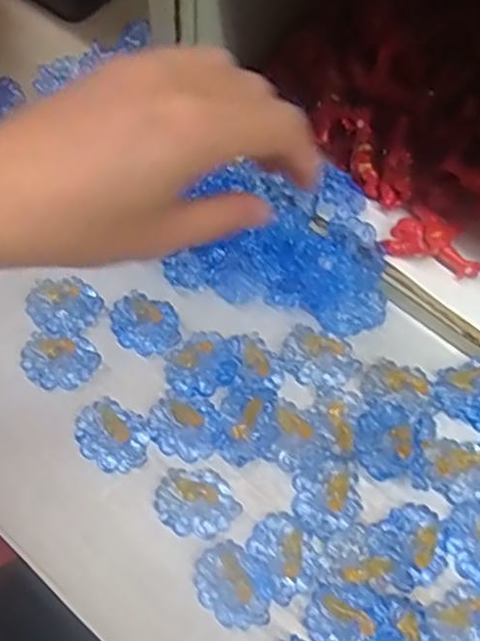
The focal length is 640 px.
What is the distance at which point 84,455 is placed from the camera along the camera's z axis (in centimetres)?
29.5

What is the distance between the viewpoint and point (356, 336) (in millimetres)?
332

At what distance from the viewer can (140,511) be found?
28.4 centimetres

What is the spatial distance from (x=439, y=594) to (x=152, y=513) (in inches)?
5.21

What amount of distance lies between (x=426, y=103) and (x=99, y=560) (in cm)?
27.4

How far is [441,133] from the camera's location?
339 millimetres

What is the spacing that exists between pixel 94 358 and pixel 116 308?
2.9cm

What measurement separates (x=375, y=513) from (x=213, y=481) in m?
0.076

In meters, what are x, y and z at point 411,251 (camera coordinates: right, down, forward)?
(0.084, -0.033, 0.327)

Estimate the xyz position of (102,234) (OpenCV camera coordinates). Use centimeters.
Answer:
(-4.6, -2.8, 21.4)

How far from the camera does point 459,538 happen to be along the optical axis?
28.7 cm

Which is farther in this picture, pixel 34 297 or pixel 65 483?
pixel 34 297

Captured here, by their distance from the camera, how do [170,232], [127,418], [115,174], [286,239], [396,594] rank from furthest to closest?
1. [286,239]
2. [127,418]
3. [396,594]
4. [170,232]
5. [115,174]

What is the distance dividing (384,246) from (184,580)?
18.8cm

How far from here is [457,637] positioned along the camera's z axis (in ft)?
0.860

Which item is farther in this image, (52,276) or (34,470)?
(52,276)

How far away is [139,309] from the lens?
12.87 inches

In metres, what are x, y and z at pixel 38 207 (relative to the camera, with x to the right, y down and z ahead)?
(-0.063, -0.035, 0.199)

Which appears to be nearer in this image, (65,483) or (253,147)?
(253,147)

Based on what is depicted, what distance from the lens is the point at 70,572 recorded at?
0.882ft

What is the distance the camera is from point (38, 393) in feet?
1.008

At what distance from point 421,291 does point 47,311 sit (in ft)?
0.621

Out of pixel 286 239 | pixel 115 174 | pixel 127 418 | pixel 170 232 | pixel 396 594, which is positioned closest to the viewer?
pixel 115 174
